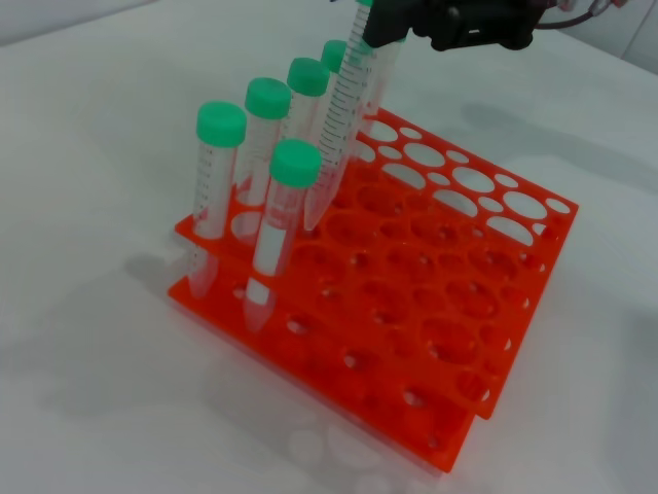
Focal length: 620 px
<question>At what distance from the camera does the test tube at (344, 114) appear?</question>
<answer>0.301 m</answer>
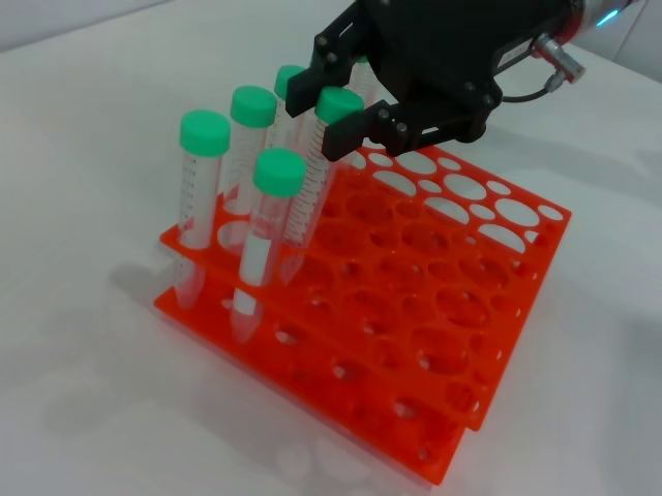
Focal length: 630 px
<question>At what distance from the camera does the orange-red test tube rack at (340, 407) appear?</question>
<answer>0.308 m</answer>
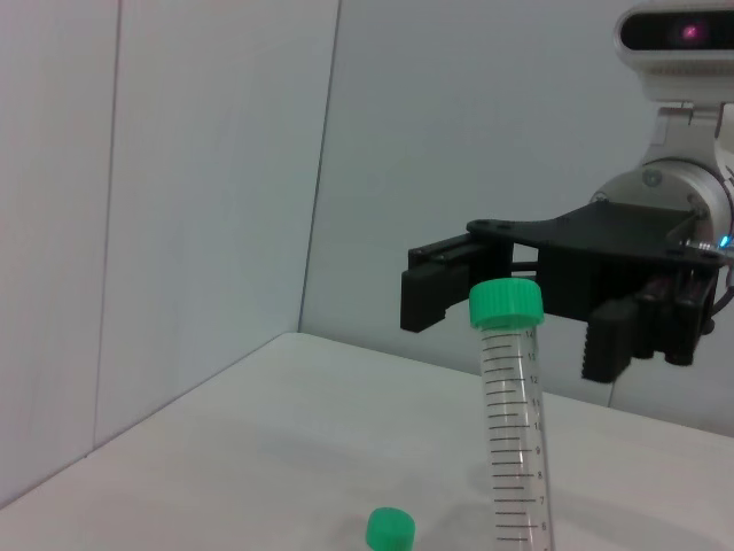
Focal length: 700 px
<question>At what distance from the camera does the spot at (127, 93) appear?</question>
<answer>0.483 m</answer>
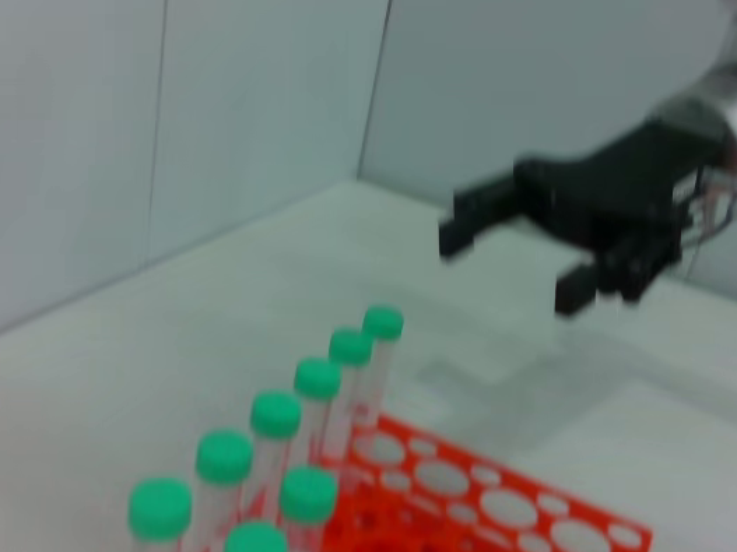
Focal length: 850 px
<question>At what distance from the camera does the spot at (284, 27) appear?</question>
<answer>0.763 m</answer>
